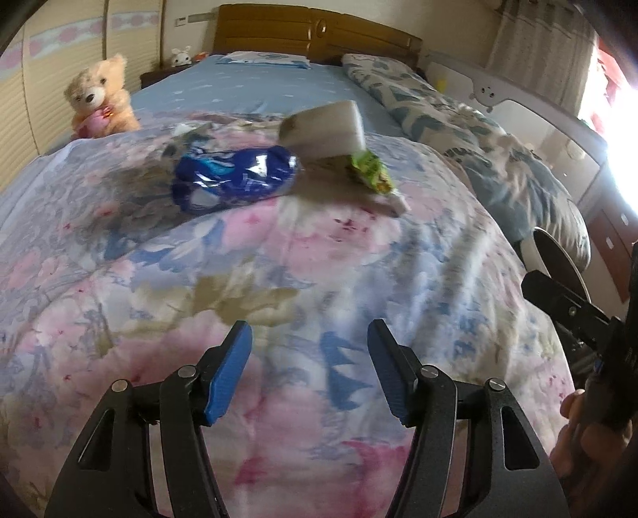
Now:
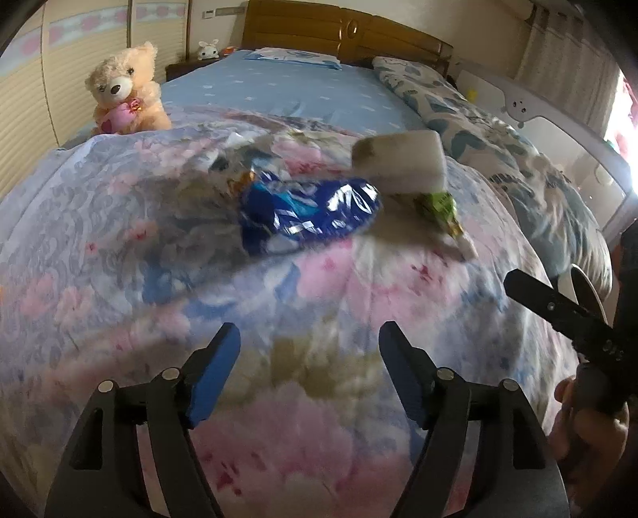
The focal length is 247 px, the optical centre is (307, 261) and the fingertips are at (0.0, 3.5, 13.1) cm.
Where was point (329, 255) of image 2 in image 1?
[253, 211]
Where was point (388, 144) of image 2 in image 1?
[309, 117]
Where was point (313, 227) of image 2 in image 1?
[231, 184]
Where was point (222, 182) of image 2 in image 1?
[171, 164]
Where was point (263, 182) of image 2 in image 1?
[192, 154]
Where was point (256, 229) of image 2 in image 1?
[181, 186]
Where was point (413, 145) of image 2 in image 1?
[330, 114]
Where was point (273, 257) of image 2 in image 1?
[204, 214]
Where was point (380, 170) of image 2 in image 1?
[300, 139]
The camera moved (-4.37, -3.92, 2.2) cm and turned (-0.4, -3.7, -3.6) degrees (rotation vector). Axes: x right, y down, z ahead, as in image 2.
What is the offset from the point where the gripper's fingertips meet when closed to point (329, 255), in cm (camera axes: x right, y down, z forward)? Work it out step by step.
Same point in image 1: (253, 211)
Lens distortion: small
With the camera's turn undone = (253, 211) rotated by (0.4, 3.7, 3.6) degrees = (273, 207)
Parallax in x = 273 − 329 = -56 px
Pixels from centre = 273 − 307 = -34 px
Depth = (focal length × move right − pixels from centre × move ahead) ÷ parallax = (247 × (-4.37) − (-34) × 2.2) ÷ (-56) = (-1079.39 − (-74.8)) ÷ (-56) = -1004.59 ÷ (-56) = 17.9 cm
Right of the camera = (x − centre x) × depth ÷ focal length = (329 − 307) × 17.9 ÷ 247 = 1.6 cm
Down from the camera = (y − centre y) × depth ÷ focal length = (255 − 261) × 17.9 ÷ 247 = -0.4 cm
From the fingertips = (right, down, depth) − fingertips = (1.6, -0.4, 17.9) − (0.0, 3.5, 13.1) = (1.6, -3.9, 4.8) cm
Between the fingers? no
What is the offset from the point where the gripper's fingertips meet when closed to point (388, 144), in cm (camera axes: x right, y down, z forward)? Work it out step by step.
Same point in image 1: (309, 117)
Lens distortion: too large to triangulate
Depth ≈ 17.8 cm
Right of the camera ≈ 6.6 cm
Down from the camera ≈ -9.6 cm
From the fingertips = (right, down, depth) − fingertips = (6.6, -9.6, 17.8) − (0.0, 3.5, 13.1) = (6.6, -13.1, 4.7) cm
Between the fingers? no
